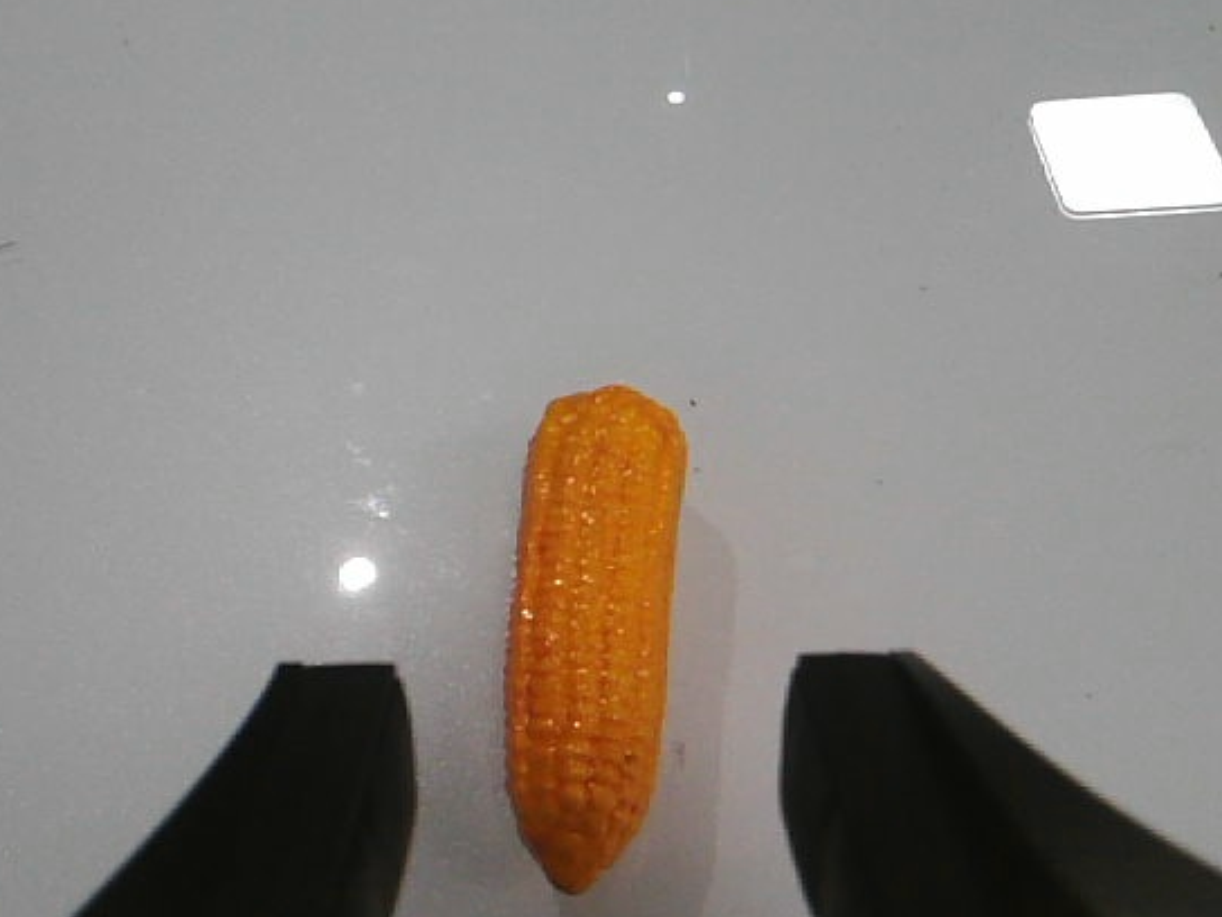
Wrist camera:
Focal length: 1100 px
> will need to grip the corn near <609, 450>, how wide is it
0.039 meters
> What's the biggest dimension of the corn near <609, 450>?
0.134 meters
